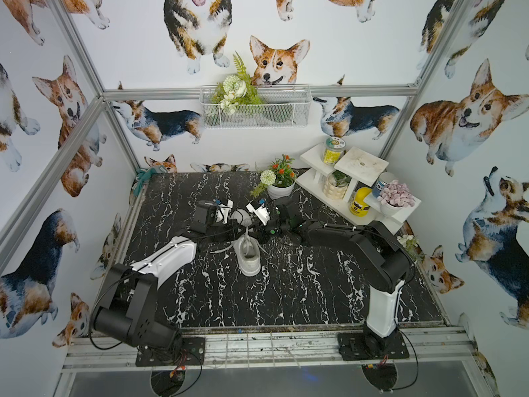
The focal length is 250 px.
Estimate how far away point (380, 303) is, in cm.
58.7
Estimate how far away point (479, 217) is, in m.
0.74
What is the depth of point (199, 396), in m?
0.69
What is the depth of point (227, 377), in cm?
72.8
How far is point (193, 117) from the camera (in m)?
1.04
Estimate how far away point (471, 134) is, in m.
0.76
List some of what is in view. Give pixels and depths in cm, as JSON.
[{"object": "blue white can", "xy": [384, 179], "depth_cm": 87.2}, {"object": "yellow round container", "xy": [359, 208], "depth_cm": 100.5}, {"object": "pink flowers white pot", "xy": [394, 196], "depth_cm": 80.3}, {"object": "cream bumpy pot plant", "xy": [334, 188], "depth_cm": 106.4}, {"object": "white wire basket", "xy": [281, 106], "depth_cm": 85.7}, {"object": "teal cloth", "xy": [143, 175], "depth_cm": 120.3}]
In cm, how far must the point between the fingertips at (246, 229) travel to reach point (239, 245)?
6.7
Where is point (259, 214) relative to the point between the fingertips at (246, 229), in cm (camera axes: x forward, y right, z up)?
-4.0, 4.3, 5.6
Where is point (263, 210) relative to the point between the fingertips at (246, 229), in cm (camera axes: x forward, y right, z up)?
-3.2, 5.8, 6.9
